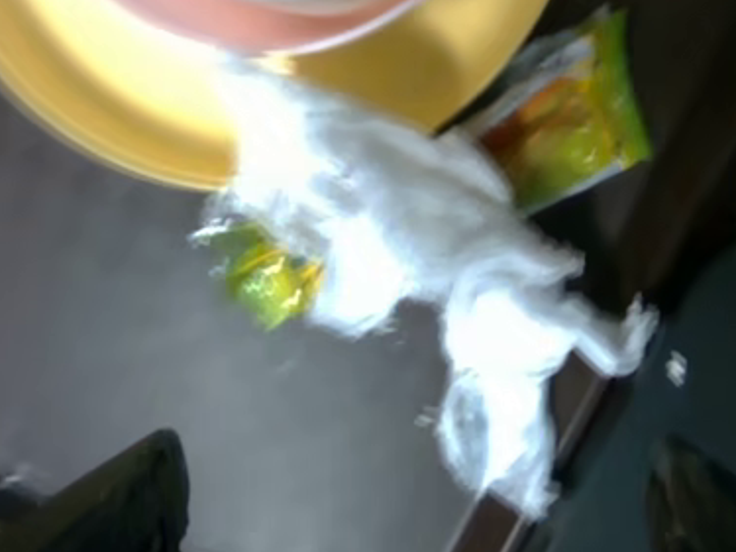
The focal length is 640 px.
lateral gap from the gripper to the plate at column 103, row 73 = Left by 0.096 meters
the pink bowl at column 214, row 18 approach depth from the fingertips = 0.082 meters
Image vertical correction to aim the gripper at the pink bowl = Up
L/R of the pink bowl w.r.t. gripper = Left
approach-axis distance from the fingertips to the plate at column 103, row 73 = 0.131 meters
